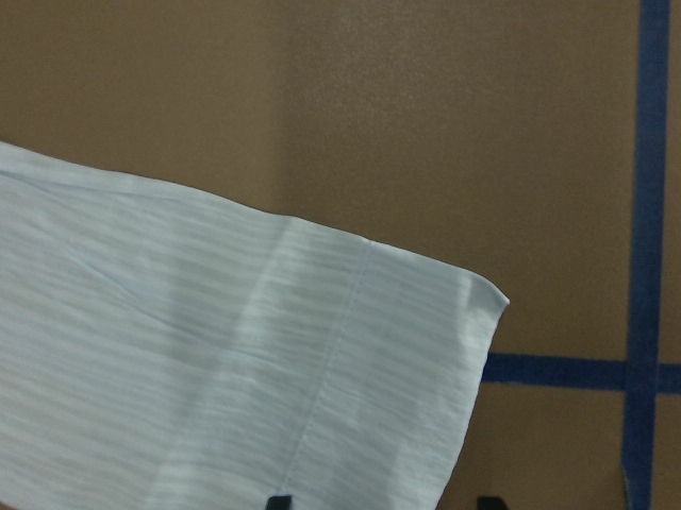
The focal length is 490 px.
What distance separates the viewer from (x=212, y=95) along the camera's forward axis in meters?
0.170

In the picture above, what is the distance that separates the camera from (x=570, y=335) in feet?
0.529

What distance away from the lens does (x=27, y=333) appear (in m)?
0.168

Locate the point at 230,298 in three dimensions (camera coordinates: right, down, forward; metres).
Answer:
(-0.038, 0.015, 0.166)

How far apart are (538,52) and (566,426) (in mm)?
125

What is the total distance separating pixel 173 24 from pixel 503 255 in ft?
0.456

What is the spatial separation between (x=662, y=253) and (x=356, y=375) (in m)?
0.108

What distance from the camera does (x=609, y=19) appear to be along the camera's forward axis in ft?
0.545

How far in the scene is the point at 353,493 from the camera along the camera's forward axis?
0.158 meters

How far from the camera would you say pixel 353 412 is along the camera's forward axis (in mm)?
160

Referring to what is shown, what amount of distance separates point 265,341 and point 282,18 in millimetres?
111

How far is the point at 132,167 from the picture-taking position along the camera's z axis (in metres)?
0.170

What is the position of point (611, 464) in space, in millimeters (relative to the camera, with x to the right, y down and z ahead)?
(87, 69, 159)

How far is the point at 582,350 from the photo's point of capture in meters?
0.161

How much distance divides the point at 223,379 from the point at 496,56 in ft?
0.468

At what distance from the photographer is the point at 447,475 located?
0.159m

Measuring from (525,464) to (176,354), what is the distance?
0.121 metres

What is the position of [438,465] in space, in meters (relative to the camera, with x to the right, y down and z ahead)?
(0.031, 0.068, 0.158)
